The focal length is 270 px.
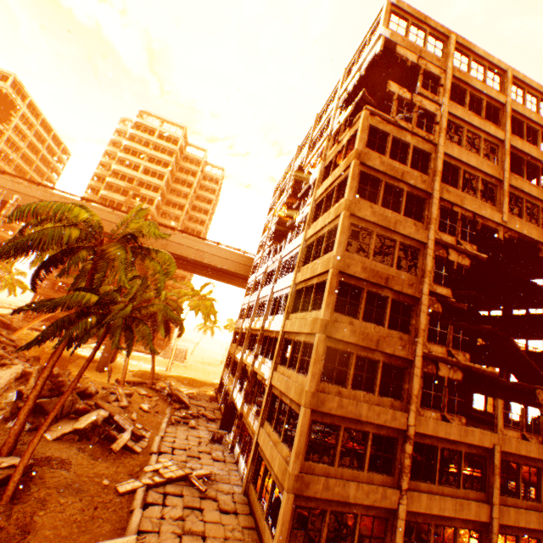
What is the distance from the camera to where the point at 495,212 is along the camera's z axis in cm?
1605

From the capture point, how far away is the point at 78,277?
1342 centimetres

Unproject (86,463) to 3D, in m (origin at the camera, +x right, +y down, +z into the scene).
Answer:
(-8.96, 9.33, 13.19)

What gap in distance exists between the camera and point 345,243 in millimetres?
13016

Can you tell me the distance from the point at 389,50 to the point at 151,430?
29721mm

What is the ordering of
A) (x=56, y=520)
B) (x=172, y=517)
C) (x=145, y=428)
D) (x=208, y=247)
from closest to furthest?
(x=56, y=520)
(x=172, y=517)
(x=145, y=428)
(x=208, y=247)

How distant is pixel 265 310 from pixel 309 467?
12.0m

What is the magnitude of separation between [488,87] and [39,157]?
82.4 metres

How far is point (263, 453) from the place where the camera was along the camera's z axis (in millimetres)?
13742

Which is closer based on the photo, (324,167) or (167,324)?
(324,167)

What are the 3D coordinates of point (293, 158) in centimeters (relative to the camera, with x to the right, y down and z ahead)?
(264, -1383, 3316)

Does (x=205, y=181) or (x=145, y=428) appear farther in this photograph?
(x=205, y=181)

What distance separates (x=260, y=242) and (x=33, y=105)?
197 ft

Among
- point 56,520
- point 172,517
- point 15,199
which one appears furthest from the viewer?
point 15,199

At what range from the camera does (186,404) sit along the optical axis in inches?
1013

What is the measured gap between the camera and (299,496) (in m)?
10.4

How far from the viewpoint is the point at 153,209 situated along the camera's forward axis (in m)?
55.2

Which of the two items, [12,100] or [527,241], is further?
[12,100]

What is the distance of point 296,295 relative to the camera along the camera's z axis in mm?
16672

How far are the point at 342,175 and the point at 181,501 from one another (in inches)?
712

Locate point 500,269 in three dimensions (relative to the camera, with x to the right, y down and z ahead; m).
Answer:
(18.91, -0.18, 22.45)

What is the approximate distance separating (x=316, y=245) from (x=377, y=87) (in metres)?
13.2

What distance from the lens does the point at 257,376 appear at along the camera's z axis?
62.6 ft
